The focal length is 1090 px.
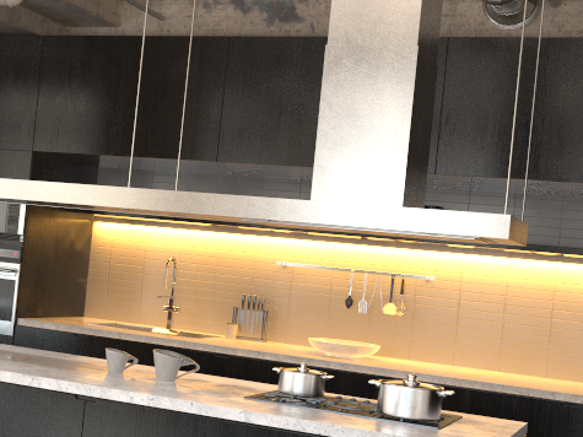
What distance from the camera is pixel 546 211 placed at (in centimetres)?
760

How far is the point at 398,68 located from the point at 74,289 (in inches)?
187

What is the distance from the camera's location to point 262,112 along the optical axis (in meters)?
7.22

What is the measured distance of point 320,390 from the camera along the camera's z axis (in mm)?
4749

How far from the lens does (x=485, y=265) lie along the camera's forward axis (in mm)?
7705

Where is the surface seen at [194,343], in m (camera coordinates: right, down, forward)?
(-0.65, 0.84, 7.28)

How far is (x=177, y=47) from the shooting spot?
24.4ft

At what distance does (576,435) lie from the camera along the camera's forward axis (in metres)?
6.46

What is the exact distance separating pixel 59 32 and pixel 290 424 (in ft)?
18.3

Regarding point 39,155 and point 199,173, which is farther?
point 199,173

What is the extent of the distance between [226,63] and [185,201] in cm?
292

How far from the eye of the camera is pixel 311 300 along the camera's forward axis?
8.08 metres

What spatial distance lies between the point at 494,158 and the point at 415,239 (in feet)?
3.17

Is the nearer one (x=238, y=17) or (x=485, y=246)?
(x=485, y=246)

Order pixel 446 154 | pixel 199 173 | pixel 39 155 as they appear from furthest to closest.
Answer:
pixel 199 173, pixel 39 155, pixel 446 154

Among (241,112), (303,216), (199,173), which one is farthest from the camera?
(199,173)

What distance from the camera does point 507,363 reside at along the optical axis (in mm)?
7608

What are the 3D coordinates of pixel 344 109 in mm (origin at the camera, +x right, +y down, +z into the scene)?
(208, -437, 4458)

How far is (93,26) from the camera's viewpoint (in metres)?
8.82

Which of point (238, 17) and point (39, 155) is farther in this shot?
point (238, 17)

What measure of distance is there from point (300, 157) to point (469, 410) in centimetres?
189

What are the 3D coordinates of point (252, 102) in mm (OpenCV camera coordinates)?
(-263, -767, 7244)

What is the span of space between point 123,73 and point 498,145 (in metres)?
2.61
